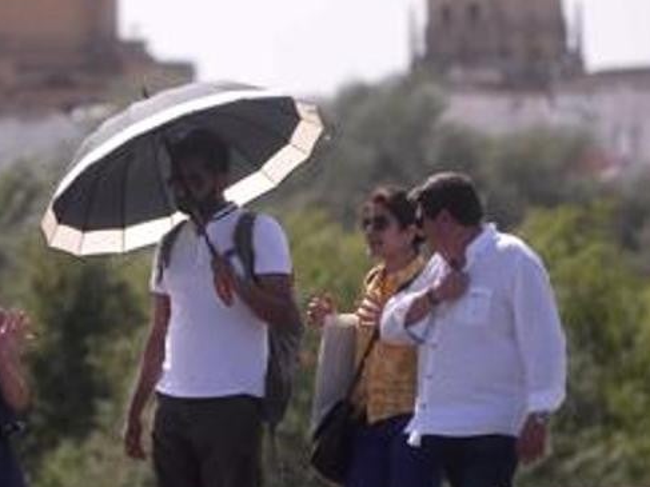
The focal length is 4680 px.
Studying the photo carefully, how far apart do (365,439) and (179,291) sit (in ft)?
2.63

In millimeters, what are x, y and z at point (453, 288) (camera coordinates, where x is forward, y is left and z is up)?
(14596, -399, -141)

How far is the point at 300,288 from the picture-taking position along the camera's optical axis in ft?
208

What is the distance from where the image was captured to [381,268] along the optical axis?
51.2 ft

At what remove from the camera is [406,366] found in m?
15.5

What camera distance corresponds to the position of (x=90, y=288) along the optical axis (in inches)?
3124

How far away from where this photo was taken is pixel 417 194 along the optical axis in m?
14.9

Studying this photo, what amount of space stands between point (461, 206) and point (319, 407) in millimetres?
1247

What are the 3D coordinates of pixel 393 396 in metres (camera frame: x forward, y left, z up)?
(15.42, -0.22, -0.51)

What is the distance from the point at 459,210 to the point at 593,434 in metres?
49.0

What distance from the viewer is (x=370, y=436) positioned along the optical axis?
606 inches

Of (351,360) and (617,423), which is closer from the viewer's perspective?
(351,360)

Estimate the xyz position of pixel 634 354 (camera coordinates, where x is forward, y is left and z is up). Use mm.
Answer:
(73732, -4868, -1742)

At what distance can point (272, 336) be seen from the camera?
15.3 m

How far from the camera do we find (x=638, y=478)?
6248 centimetres

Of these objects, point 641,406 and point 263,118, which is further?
point 641,406

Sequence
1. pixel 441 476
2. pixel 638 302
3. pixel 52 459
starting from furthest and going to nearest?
1. pixel 638 302
2. pixel 52 459
3. pixel 441 476

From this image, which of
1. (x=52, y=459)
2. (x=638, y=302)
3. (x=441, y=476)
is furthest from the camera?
(x=638, y=302)

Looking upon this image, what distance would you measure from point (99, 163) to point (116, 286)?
64.2 metres

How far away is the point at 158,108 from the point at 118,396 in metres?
57.4

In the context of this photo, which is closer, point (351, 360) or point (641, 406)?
point (351, 360)

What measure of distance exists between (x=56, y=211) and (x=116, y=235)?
0.23 m

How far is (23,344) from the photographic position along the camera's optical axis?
14088mm
